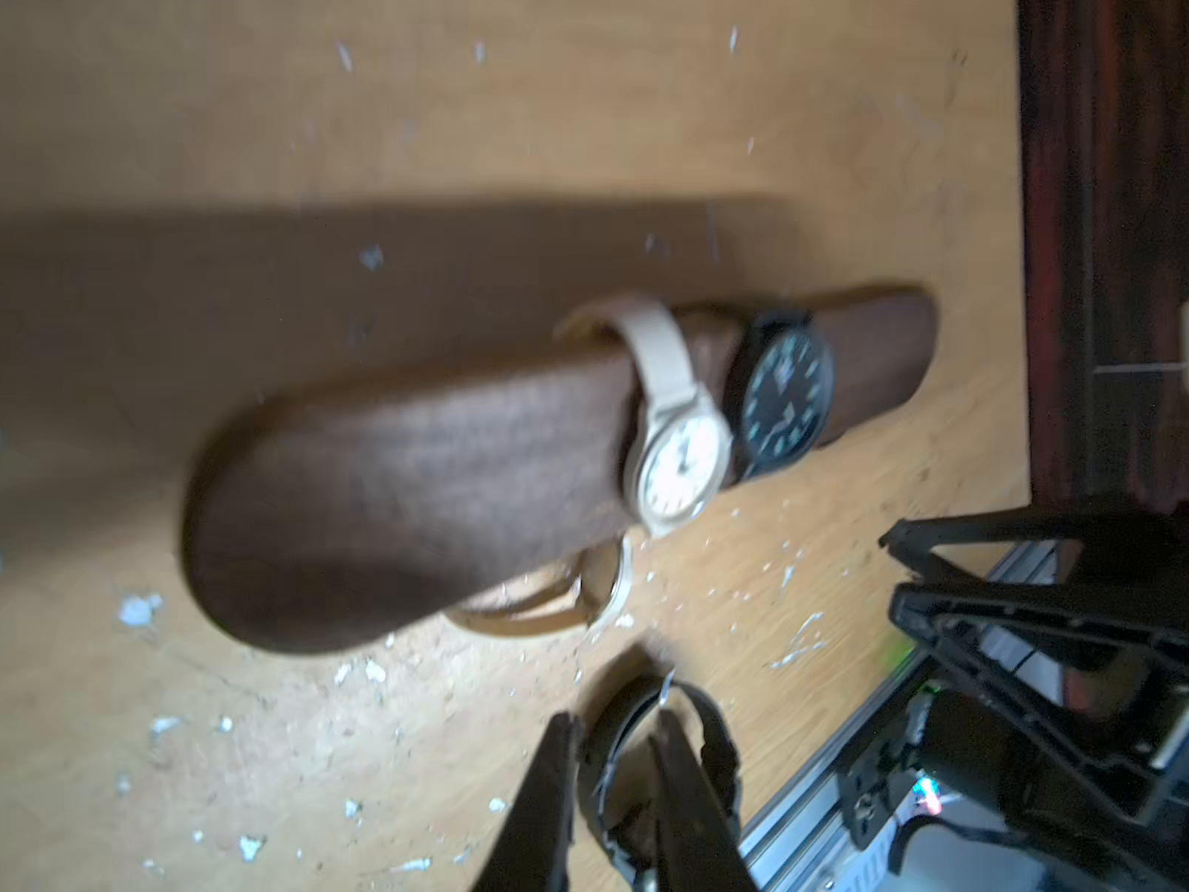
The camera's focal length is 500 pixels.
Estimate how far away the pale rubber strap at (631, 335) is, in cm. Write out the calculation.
Physical size ≈ 3.3 cm
Edges: (590, 303), (697, 388)
Size in the image = √((697 - 590)² + (388 - 303)²) = 137 px
Distance from the camera = focal length · physical size / size in the image = 500 · 3.3 / 137 = 12.0 cm
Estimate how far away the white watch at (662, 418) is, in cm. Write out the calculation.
Physical size ≈ 5.7 cm
Edges: (622, 295), (694, 517)
Size in the image = √((694 - 622)² + (517 - 295)²) = 233 px
Distance from the camera = focal length · physical size / size in the image = 500 · 5.7 / 233 = 12.2 cm
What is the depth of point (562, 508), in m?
0.114
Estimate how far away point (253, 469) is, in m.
0.079
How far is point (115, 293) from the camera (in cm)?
13.2
